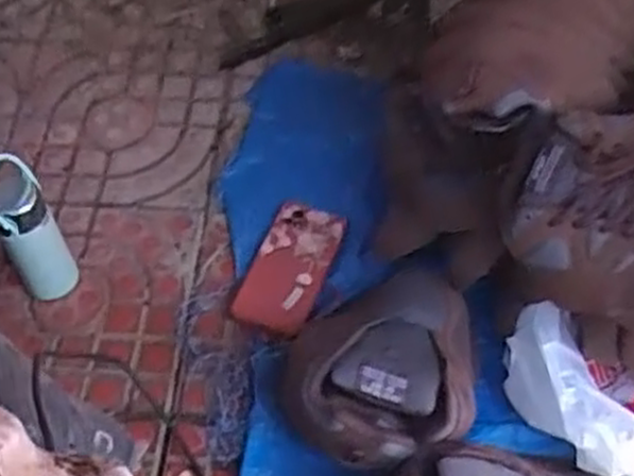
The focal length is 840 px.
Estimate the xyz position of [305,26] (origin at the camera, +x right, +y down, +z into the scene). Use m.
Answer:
(-0.017, -0.298, 1.175)

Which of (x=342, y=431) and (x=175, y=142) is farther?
(x=175, y=142)

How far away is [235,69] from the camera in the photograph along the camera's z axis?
112.0 cm

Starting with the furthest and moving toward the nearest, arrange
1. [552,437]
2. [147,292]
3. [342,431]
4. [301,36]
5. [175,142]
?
1. [301,36]
2. [175,142]
3. [147,292]
4. [552,437]
5. [342,431]

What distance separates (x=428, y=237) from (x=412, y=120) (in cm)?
12.8

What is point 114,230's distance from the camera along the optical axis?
95.6cm

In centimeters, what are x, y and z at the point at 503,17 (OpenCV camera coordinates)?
(16.2, -19.1, 72.9)

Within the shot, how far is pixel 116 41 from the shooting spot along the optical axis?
1.229m

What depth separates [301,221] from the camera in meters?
0.944

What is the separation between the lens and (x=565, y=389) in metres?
0.776

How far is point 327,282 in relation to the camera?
0.889 metres

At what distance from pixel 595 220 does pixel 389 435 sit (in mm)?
242

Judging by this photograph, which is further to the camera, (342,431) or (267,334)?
(267,334)

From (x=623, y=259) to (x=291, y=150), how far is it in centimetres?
47.2

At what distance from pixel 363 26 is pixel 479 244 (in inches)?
20.17

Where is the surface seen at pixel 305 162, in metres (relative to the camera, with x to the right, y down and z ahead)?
(-0.014, -0.089, 0.980)

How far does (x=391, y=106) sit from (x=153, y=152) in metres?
0.304

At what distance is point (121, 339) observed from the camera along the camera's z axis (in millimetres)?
857

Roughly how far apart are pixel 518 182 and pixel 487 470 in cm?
24.0

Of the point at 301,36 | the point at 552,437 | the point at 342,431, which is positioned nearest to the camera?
the point at 342,431

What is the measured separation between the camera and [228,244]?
93.8cm

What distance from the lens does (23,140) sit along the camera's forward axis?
1.080 m

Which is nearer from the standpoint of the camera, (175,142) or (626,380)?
(626,380)
